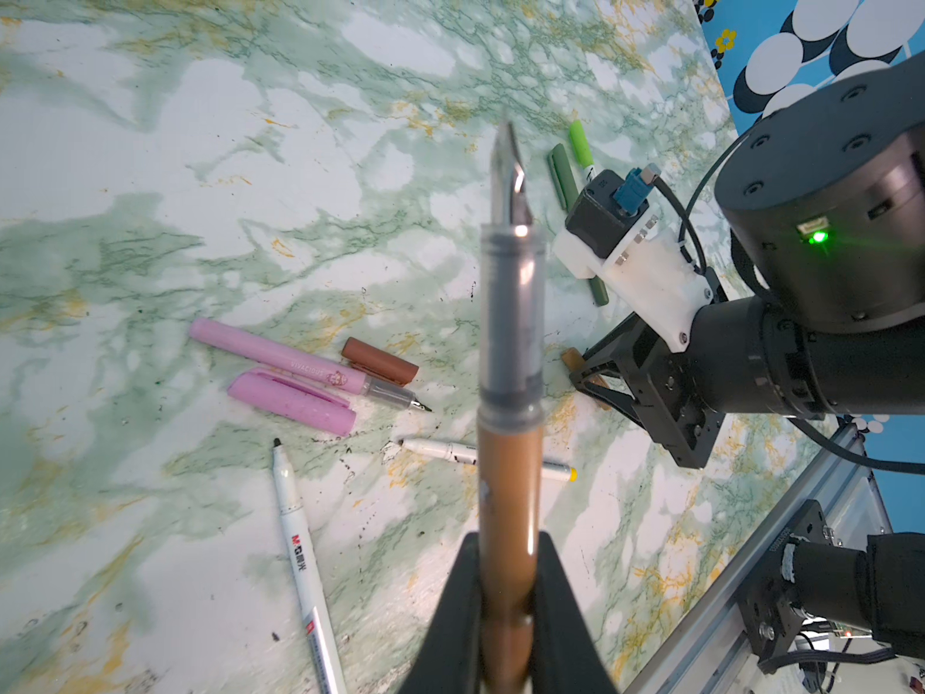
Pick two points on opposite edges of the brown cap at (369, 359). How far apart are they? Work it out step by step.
Physical size ≈ 4.1 cm
Edge pixels: (343, 348), (413, 378)
Size in the image = √((413 − 343)² + (378 − 348)²) = 76 px
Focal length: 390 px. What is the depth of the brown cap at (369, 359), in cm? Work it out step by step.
Depth = focal length × physical size ÷ size in the image = 390 × 4.1 ÷ 76 = 21.0 cm
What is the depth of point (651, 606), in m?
0.30
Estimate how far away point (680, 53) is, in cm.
55.5
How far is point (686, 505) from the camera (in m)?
0.35
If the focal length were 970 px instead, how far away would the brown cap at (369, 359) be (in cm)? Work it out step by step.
Depth = focal length × physical size ÷ size in the image = 970 × 4.1 ÷ 76 = 52.3 cm
